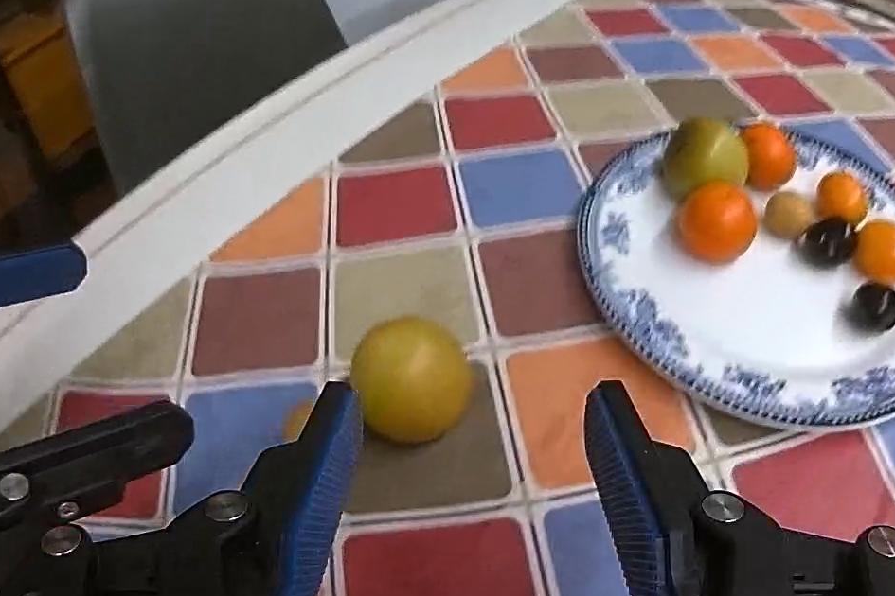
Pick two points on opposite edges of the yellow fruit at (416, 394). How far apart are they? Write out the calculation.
Physical size ≈ 4.8 cm
Opposite edges: (390, 319), (432, 439)
Size in the image = √((432 - 390)² + (439 - 319)²) = 127 px
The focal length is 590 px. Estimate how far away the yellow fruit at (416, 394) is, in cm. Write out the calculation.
Depth = focal length · physical size / size in the image = 590 · 4.8 / 127 = 22.3 cm
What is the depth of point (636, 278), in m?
0.267
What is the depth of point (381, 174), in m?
0.357
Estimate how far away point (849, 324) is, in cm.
24.0
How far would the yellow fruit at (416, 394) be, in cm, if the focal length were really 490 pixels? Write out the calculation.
Depth = focal length · physical size / size in the image = 490 · 4.8 / 127 = 18.5 cm
